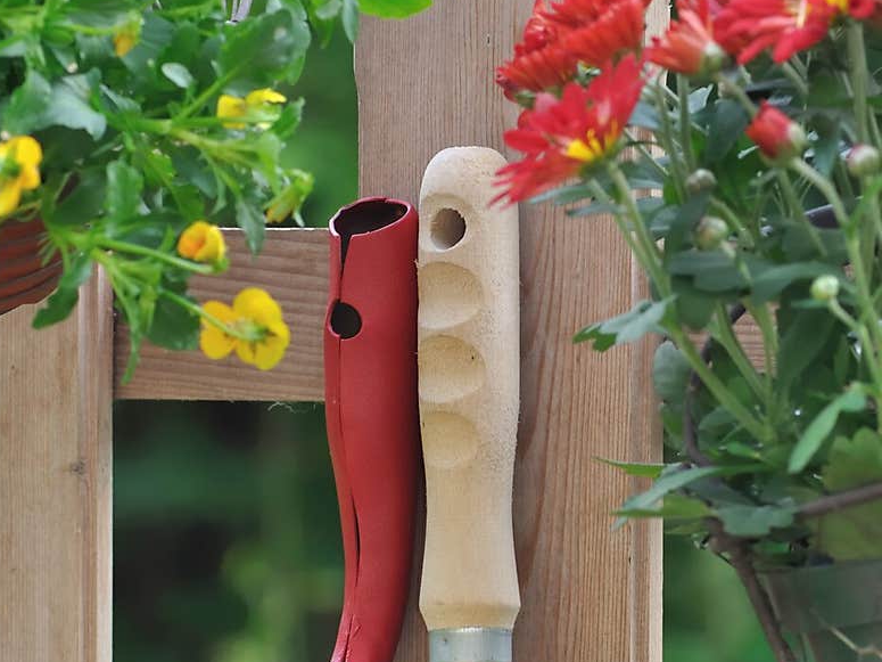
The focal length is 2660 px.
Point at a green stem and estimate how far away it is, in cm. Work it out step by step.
Position in the image: (665, 291)
Edge pixels: (610, 166), (757, 436)
Span in pixels = √((757 - 610)² + (436 - 166)²) = 307 px
Actual span ≈ 7.3 cm
Distance = focal length × actual span / span in pixels = 2660 × 7.3 / 307 = 63.3 cm
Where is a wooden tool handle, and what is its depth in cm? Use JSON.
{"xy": [468, 408], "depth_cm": 73.2}
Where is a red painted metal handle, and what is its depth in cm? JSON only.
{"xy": [372, 428], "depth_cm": 74.1}
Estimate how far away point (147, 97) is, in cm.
66.5
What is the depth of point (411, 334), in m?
0.744
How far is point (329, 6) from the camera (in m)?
0.683
